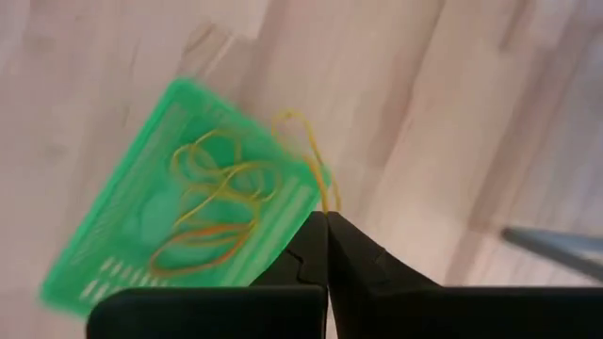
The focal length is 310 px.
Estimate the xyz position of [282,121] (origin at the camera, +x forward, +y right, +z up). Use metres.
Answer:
(0.245, -0.014, 0.041)

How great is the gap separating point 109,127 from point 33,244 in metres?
0.101

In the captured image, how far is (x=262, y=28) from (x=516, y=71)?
244 mm

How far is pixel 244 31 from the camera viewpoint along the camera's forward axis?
8.95 inches

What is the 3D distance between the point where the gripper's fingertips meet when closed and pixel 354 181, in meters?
0.165

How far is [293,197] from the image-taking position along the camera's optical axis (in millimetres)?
257

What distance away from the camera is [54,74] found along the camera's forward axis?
20.4 cm

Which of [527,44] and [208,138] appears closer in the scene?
[208,138]

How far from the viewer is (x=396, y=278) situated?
0.062 m

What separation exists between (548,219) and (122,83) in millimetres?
432

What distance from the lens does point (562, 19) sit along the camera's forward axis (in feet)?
0.961

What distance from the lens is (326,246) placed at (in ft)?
0.259

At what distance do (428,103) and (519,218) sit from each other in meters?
0.170

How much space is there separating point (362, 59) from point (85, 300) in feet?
0.859

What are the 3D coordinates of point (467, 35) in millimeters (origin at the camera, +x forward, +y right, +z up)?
(271, 151, 123)

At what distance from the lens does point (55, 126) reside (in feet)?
0.687

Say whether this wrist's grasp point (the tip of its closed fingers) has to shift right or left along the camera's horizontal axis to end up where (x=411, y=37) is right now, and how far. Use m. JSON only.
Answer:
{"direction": "right", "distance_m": 0.085}

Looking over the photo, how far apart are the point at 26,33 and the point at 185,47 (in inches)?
3.80

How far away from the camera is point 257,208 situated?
251 millimetres

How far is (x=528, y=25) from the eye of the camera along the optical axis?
0.935 feet

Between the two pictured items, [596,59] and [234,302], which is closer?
[234,302]

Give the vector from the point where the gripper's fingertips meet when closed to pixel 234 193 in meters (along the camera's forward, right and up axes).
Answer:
(0.134, -0.062, 0.002)

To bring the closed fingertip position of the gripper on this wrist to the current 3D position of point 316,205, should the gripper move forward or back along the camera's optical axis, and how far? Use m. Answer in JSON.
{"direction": "forward", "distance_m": 0.152}

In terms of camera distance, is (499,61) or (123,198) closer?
(123,198)

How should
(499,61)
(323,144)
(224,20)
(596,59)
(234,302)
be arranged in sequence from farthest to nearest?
(596,59) > (499,61) > (323,144) > (224,20) > (234,302)

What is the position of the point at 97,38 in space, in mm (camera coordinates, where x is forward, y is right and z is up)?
(206, -137, 92)

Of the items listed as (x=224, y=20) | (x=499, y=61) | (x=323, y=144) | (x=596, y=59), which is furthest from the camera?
(x=596, y=59)
